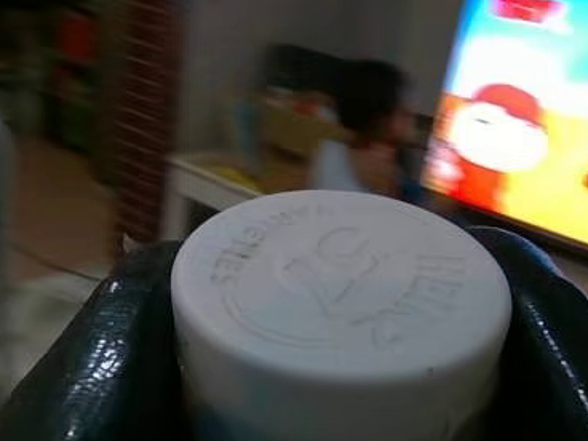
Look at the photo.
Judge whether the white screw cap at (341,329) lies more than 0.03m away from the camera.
Yes.

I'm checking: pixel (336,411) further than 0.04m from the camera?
Yes.

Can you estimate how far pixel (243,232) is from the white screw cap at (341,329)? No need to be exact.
About 0.02m.

